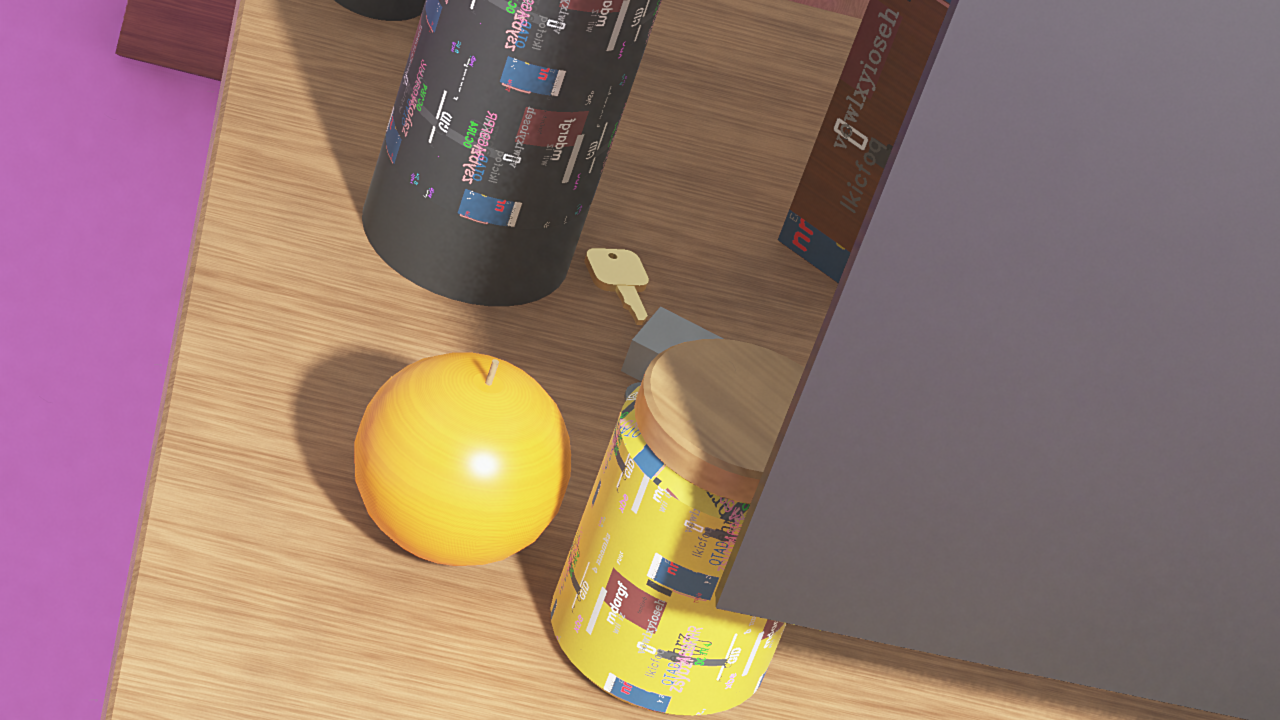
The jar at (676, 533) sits 4.5 feet from the camera.
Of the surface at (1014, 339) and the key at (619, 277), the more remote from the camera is the key at (619, 277).
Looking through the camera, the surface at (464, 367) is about 4.7 feet away.
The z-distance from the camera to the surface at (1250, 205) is 4.0 feet.
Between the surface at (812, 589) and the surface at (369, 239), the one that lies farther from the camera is the surface at (369, 239).
